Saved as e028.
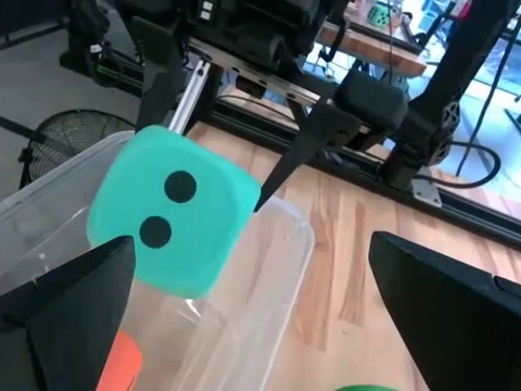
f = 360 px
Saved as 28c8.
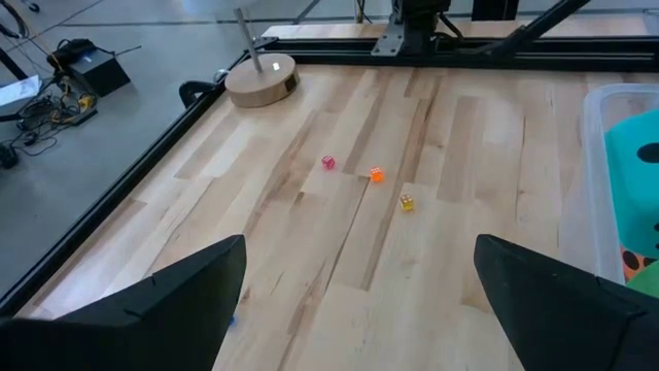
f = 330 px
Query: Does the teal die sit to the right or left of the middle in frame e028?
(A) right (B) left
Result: (B)
